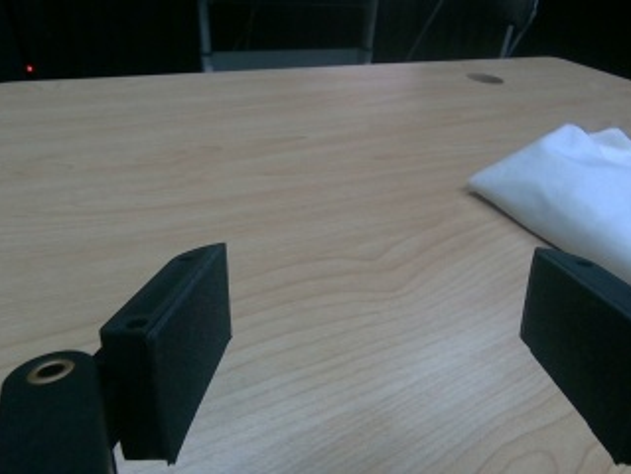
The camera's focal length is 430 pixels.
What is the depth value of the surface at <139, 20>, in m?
1.603 m
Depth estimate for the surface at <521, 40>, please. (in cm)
127.2 cm
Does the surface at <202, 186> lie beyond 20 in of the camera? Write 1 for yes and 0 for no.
0
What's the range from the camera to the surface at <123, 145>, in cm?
32.3 cm
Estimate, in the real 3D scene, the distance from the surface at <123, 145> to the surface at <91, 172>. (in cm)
4.4 cm
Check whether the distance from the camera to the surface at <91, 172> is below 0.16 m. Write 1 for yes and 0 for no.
0
